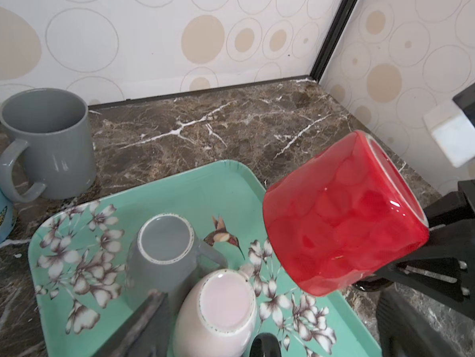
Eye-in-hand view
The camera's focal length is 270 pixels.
Prompt: For an arm entering from the left edge of the camera's view, which of the cream mug located at [217, 314] or the red mug located at [345, 218] is first in line? Return JSON.
Response: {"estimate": "the cream mug"}

Prompt: To guard the red mug located at [345, 218] against a sideways collision with the tall grey mug located at [44, 116], on which side of the red mug located at [345, 218] should a bumper go, right or left? Return JSON.
Response: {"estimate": "left"}

Prompt: Treating the image as a 2D array with row 0 at the bottom, is the cream mug located at [217, 314] in a higher-numbered row than the tall grey mug located at [44, 116]? Return JSON.
Response: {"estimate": "no"}

Prompt: If this image were a map with north pointing down, which of the cream mug located at [217, 314] or the tall grey mug located at [44, 116] would lie further north? Return JSON.
Response: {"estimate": "the cream mug"}

Prompt: To push the tall grey mug located at [44, 116] off the farther of the photo's left and right edges, which side of it do I poke, left or right? Return JSON.
Response: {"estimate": "left"}

